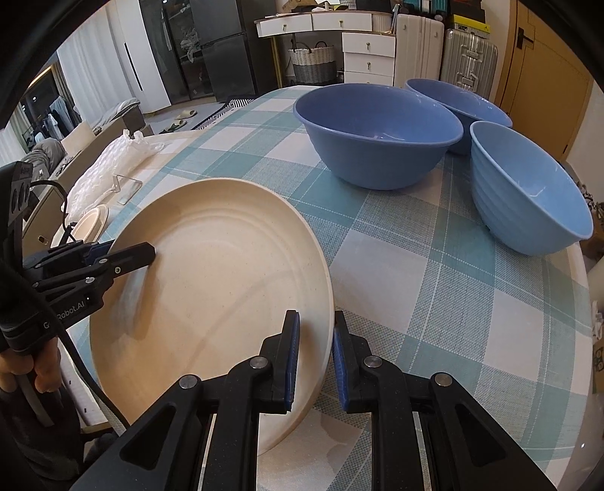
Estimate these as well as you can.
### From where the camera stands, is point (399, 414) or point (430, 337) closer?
point (399, 414)

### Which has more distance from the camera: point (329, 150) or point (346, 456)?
point (329, 150)

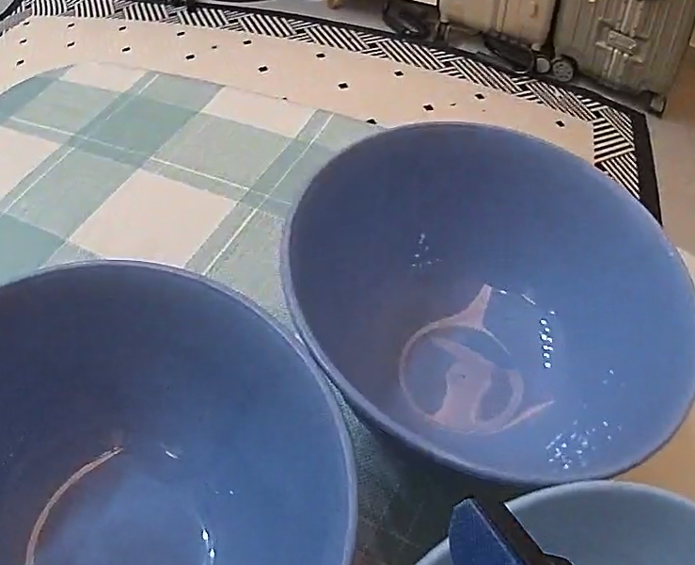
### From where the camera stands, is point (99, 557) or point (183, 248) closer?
point (99, 557)

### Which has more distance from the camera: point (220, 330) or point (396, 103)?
point (396, 103)

